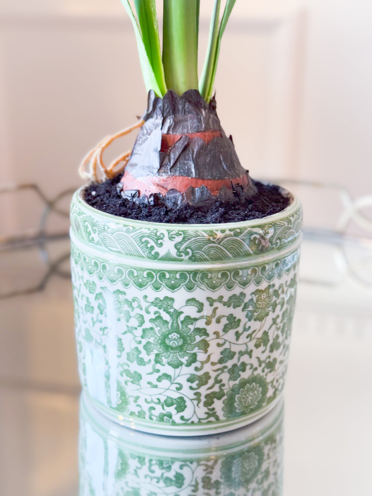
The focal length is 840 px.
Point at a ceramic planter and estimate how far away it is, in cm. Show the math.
Pixel: (184, 317)
Opposite edges: (75, 307), (289, 327)
Apparent size = sqrt((289 - 75)^2 + (327 - 307)^2) = 215 px
Actual size: about 14.5 cm
Depth = focal length * actual size / apparent size = 840 * 14.5 / 215 = 56.7 cm
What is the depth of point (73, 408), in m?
0.647
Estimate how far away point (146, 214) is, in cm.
57.1
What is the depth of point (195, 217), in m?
0.567
